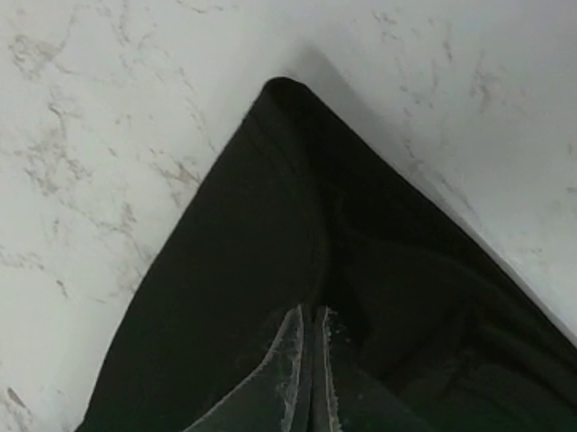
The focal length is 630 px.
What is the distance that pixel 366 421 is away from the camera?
0.081 meters

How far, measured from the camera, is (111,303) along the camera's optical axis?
274 mm

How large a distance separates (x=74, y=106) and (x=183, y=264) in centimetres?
7.9

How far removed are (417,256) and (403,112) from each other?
4.2 cm

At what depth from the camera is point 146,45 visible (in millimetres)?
224

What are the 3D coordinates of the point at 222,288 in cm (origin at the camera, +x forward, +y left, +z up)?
(21.9, 2.3, -2.6)

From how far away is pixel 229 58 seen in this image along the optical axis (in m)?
0.207

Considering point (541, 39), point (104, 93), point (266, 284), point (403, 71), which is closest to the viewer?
point (541, 39)

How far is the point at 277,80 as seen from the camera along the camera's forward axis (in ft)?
0.650

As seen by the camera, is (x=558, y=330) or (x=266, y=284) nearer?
(x=558, y=330)

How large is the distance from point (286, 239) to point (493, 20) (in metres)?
0.089

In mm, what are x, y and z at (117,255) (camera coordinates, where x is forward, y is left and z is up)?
(264, 71, -17)

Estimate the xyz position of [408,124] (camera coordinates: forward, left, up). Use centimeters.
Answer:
(18.0, -3.5, 2.6)

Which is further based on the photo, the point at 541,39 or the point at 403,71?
the point at 403,71

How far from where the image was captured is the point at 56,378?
313 mm

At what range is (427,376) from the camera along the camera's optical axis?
187 millimetres

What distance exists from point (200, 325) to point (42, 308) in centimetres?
11.3

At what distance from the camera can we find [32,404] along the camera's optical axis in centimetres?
33.2

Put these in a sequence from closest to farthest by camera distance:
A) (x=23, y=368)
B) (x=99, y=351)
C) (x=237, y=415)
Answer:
(x=237, y=415)
(x=99, y=351)
(x=23, y=368)

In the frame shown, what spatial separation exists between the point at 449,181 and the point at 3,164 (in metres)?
0.206

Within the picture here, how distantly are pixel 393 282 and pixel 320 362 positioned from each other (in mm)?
84

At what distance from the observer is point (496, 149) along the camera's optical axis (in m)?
0.168
